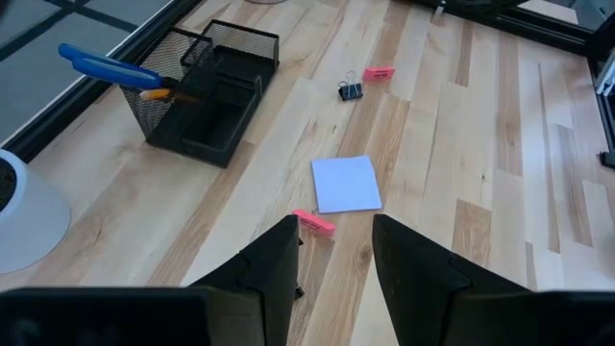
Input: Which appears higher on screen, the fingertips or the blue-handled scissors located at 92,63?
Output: The blue-handled scissors located at 92,63.
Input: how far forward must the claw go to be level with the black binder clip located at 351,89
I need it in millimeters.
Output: ~385 millimeters.
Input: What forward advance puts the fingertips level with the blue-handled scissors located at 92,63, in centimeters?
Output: ~16.5 centimeters.
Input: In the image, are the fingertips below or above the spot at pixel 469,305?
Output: Above.
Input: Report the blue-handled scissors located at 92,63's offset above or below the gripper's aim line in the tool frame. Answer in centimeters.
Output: Up: 5.6 centimeters.
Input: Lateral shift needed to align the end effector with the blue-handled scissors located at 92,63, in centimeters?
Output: Left: 18.4 centimeters.
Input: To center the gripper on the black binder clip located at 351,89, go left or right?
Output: Right.
